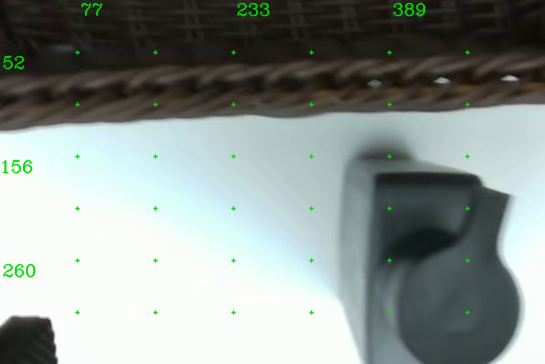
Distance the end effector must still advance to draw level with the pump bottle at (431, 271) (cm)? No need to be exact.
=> about 6 cm
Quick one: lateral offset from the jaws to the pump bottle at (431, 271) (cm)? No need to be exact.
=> 3 cm to the right
